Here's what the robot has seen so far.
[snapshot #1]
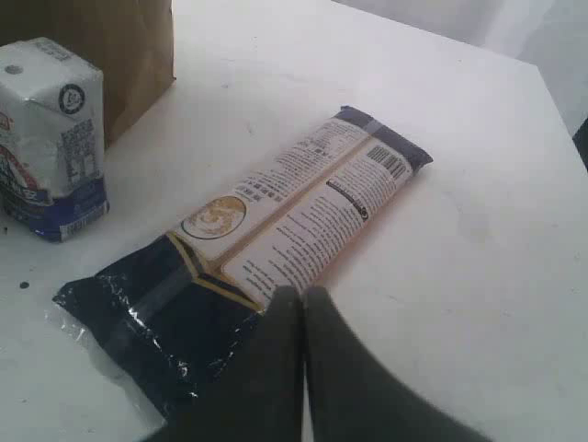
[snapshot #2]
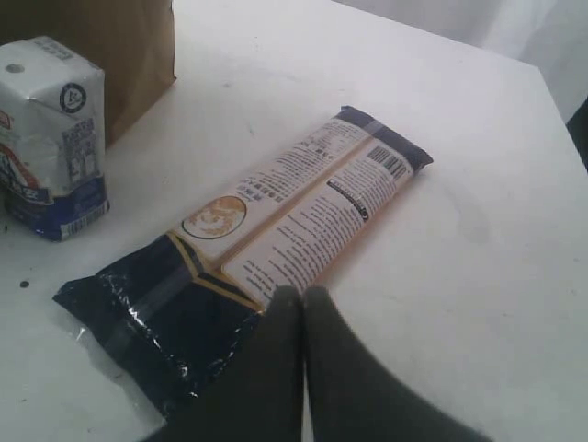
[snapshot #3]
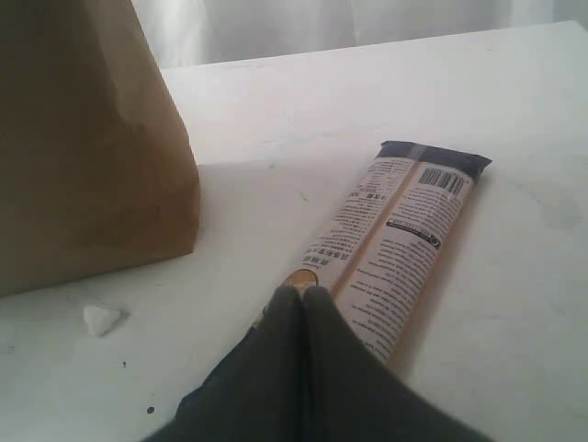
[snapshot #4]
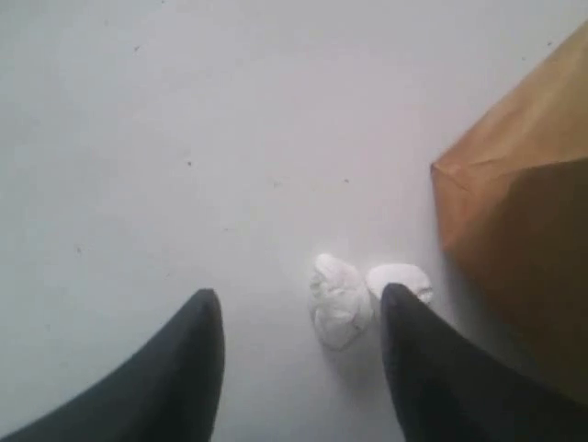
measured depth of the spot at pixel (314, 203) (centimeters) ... 15.8
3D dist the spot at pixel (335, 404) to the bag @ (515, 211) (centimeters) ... 8.4
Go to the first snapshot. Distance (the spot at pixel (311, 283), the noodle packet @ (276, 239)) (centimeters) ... 3.5
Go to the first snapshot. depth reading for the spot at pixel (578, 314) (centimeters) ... 33.9
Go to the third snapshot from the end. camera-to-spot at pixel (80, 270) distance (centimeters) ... 26.9
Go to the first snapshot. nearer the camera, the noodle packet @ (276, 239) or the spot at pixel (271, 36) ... noodle packet @ (276, 239)
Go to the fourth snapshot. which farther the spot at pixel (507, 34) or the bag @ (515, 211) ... spot at pixel (507, 34)
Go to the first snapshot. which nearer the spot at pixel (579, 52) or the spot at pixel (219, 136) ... spot at pixel (219, 136)
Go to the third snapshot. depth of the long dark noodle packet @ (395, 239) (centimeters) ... 31.8
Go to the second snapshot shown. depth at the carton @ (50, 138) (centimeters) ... 23.1
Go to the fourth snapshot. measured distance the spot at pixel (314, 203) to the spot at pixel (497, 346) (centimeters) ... 8.6
